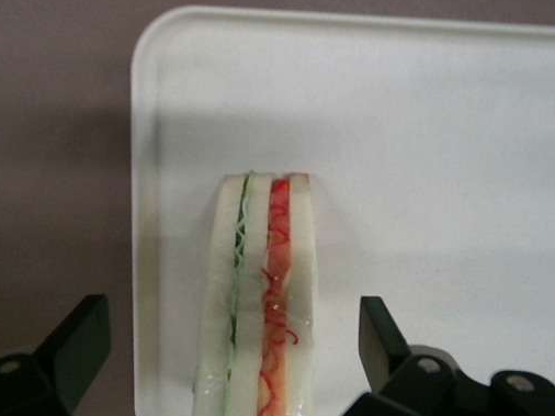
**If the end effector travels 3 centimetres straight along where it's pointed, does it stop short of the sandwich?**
no

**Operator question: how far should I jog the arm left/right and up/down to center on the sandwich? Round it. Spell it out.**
one centimetre to the right / one centimetre down

